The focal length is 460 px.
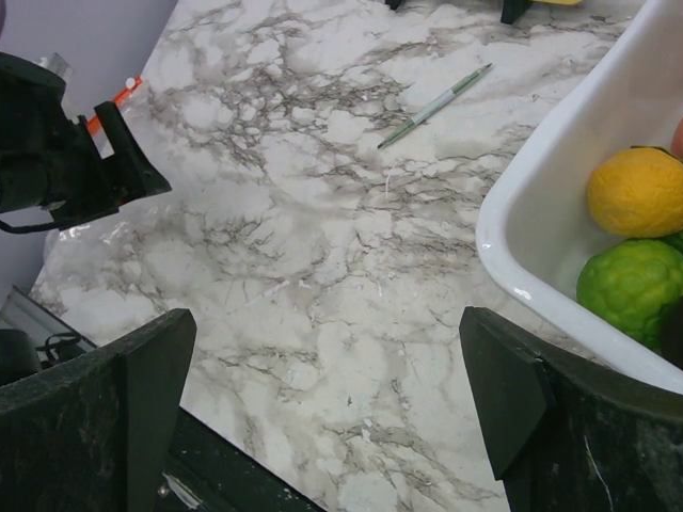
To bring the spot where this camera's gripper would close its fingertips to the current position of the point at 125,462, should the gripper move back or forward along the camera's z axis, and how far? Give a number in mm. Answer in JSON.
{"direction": "back", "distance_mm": 48}

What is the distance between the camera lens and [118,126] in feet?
1.53

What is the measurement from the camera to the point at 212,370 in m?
0.51

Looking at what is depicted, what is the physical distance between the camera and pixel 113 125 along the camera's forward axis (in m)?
0.47

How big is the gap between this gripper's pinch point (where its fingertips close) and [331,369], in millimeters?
300

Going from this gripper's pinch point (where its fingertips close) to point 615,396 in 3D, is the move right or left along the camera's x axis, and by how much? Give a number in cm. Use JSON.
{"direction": "right", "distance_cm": 4.9}

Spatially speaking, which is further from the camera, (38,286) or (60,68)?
(38,286)

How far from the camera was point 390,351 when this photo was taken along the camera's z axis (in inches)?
16.35

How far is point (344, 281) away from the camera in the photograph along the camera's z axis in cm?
46.1

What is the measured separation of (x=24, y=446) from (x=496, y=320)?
107 mm

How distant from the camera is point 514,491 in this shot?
0.10 m

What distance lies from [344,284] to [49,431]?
1.273ft

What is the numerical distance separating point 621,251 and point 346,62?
1.279 ft

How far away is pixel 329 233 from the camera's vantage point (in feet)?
1.60

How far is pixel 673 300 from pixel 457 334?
0.532 ft

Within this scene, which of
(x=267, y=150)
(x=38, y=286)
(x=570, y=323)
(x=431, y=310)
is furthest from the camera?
(x=38, y=286)

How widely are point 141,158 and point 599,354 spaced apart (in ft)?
1.50

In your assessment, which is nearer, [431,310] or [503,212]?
[503,212]

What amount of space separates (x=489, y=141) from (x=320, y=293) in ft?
0.72

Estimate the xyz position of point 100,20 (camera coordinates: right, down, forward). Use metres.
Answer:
(-0.387, -0.378, 0.745)

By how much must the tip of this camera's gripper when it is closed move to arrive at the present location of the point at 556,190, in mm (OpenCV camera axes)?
(136, -60, 132)

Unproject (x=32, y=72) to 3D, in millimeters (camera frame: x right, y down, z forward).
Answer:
(-245, -146, 367)

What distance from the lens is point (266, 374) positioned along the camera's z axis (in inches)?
18.49

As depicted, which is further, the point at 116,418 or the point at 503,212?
the point at 503,212

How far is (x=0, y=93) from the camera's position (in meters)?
0.35

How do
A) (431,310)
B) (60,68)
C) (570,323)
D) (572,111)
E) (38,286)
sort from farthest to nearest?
1. (38,286)
2. (60,68)
3. (431,310)
4. (572,111)
5. (570,323)

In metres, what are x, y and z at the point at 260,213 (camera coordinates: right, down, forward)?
(-0.094, -0.049, 0.543)
